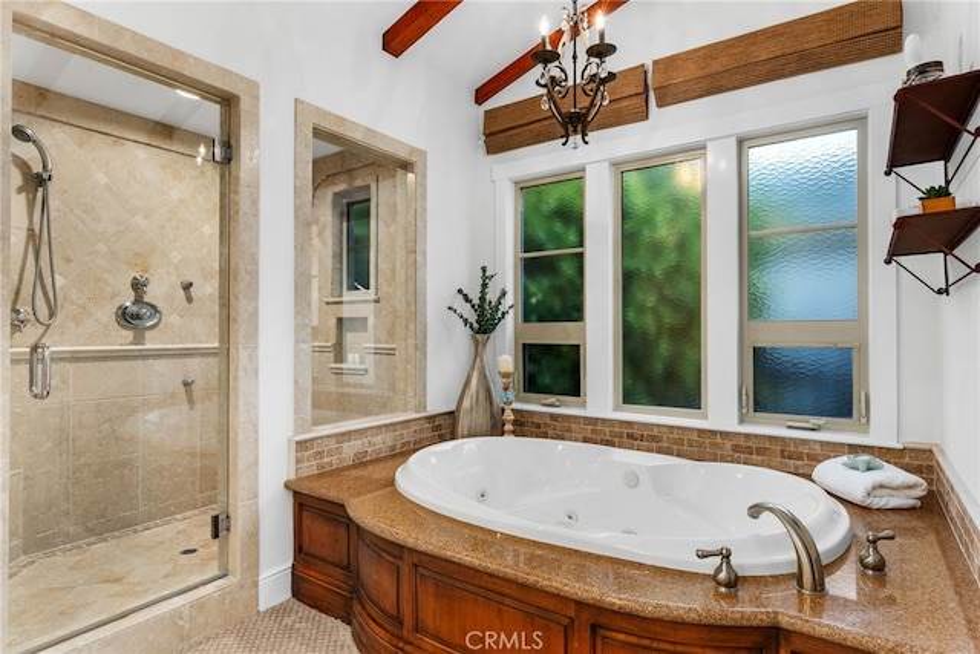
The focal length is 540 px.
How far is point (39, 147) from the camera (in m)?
1.886
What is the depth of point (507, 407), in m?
3.264
